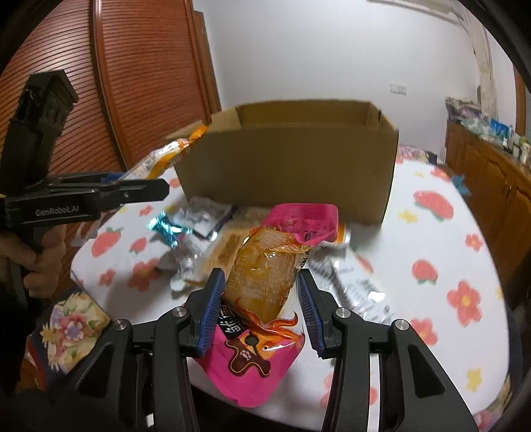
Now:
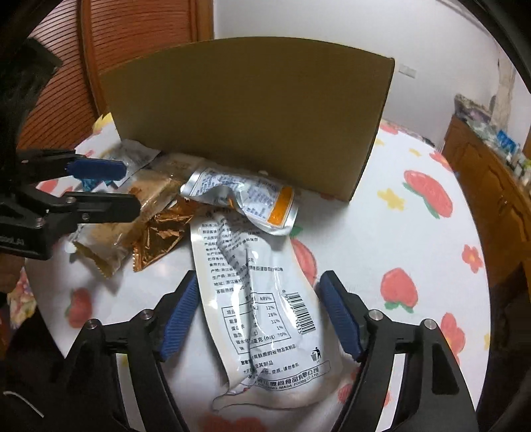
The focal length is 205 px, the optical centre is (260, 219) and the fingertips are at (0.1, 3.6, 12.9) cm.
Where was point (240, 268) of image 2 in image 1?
[330, 275]
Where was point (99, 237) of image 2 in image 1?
[206, 272]
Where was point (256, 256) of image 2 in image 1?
[337, 266]
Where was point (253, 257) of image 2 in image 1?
[336, 266]
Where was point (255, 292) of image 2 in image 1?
[343, 285]
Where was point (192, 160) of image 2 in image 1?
[266, 211]
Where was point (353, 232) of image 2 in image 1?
[388, 243]
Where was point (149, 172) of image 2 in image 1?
[237, 223]
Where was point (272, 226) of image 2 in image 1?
[337, 244]
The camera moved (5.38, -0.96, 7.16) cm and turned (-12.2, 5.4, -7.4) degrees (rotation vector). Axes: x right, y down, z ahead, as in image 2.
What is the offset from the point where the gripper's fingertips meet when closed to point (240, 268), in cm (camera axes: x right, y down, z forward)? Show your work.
Same point in image 1: (330, 275)
Lens distortion: too large to triangulate
Depth ≈ 11.2 cm
Right of the camera = (x - centre x) * depth / focal length = (240 - 260) * 11.2 / 205 = -1.1 cm
Down from the camera = (y - centre y) * depth / focal length = (268 - 219) * 11.2 / 205 = 2.7 cm
From the fingertips = (right, down, depth) - fingertips = (-1.1, 2.7, 11.2) - (0.1, 3.6, 12.9) = (-1.2, -0.9, -1.7) cm
Between the fingers? maybe
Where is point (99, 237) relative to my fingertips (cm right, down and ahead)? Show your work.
Same point in image 1: (206, 272)
Lens distortion: too large to triangulate
Depth ≈ 11.3 cm
Right of the camera ≈ -11.6 cm
Down from the camera ≈ 1.3 cm
From the fingertips = (right, down, depth) - fingertips = (-11.6, 1.3, 11.3) - (0.1, 3.6, 12.9) = (-11.7, -2.3, -1.6) cm
Between the fingers? no
